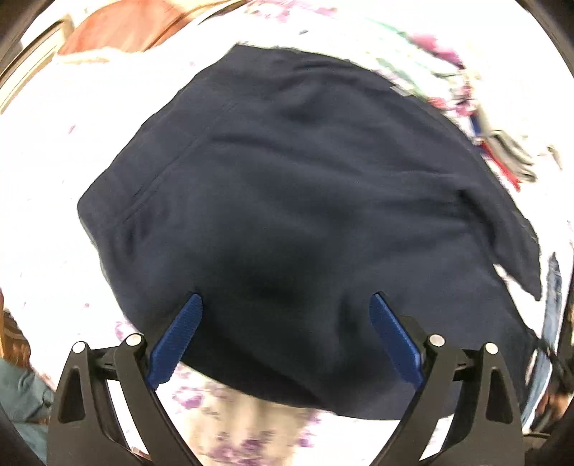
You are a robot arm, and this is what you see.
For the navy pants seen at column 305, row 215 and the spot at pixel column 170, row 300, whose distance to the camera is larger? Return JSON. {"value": "navy pants seen at column 305, row 215"}
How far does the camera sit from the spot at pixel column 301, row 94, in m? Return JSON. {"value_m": 0.170}
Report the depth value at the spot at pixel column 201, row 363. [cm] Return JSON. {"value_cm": 9.9}
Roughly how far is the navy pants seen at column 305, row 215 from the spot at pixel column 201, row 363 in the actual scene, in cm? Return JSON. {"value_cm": 10.5}
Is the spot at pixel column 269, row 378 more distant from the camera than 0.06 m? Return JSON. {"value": true}
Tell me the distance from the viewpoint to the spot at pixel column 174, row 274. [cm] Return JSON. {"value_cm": 11.0}
